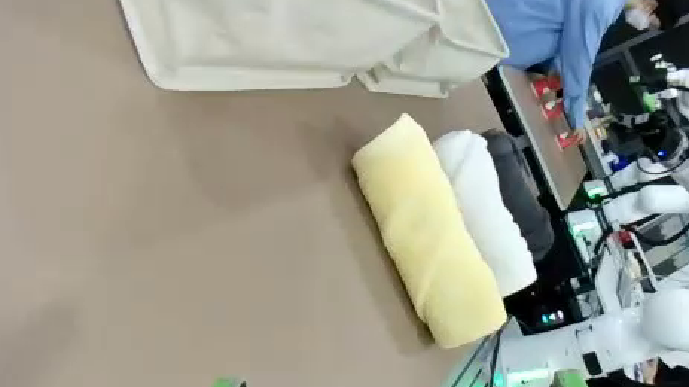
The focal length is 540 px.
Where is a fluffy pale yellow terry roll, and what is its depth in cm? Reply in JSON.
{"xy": [404, 182], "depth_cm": 48.9}
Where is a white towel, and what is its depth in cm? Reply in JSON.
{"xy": [463, 157], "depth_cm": 63.3}
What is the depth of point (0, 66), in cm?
23.6
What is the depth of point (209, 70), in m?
0.360
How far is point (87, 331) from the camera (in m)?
0.241
